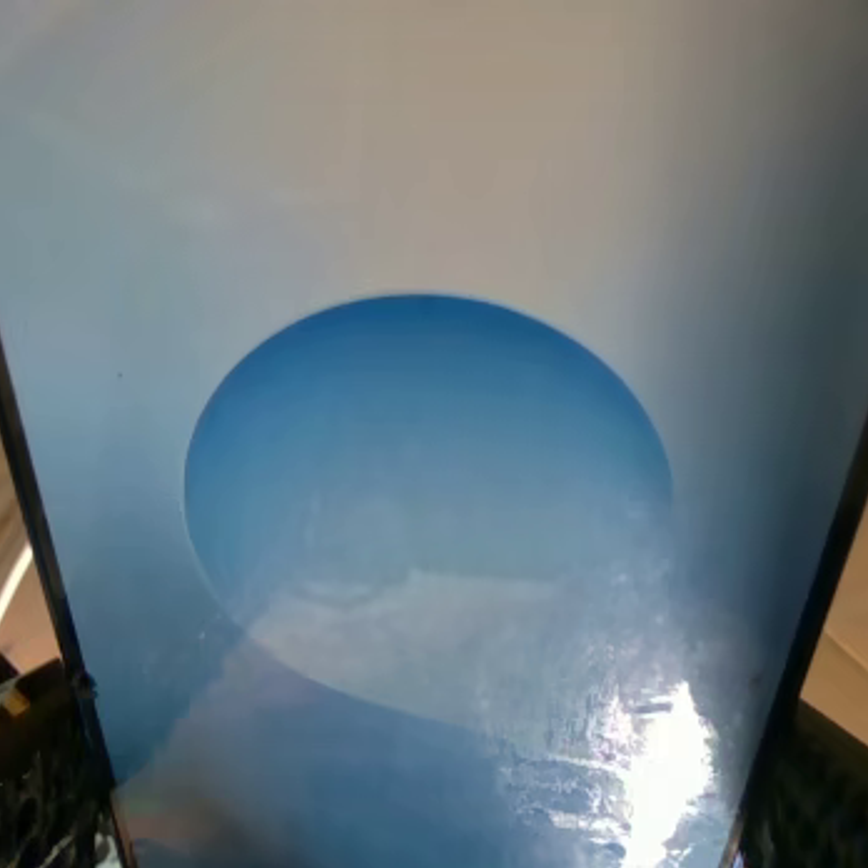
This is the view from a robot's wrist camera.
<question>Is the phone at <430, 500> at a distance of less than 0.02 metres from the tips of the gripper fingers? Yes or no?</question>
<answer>no</answer>
